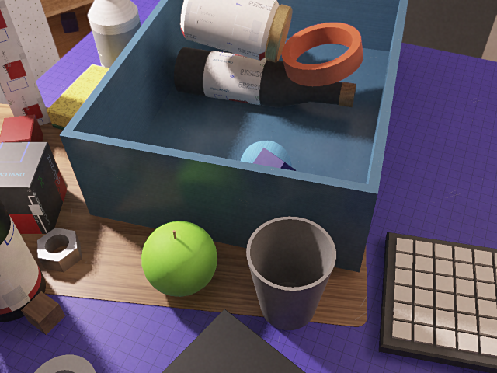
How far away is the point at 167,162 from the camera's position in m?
0.497

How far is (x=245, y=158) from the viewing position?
585mm

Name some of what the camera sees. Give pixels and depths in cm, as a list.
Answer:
- bottle (250, 81): 67.4 cm

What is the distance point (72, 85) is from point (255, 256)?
15.29 inches

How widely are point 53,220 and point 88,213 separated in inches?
1.48

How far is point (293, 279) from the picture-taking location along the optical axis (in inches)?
20.74

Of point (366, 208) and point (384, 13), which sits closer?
point (366, 208)

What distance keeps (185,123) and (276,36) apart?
0.561ft

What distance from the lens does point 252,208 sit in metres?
0.513

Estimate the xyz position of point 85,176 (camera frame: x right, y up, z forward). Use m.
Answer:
(-0.166, 0.011, 0.548)

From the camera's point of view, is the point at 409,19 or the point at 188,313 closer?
the point at 188,313

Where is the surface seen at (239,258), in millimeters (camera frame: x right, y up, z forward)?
(-9, -74, 556)

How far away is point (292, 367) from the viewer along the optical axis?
0.445 meters

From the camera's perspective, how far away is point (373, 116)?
0.695 metres

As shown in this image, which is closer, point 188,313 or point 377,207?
point 188,313

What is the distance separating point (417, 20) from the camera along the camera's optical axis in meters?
1.612

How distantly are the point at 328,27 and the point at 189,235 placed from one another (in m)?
0.333

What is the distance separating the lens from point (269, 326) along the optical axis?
0.505m
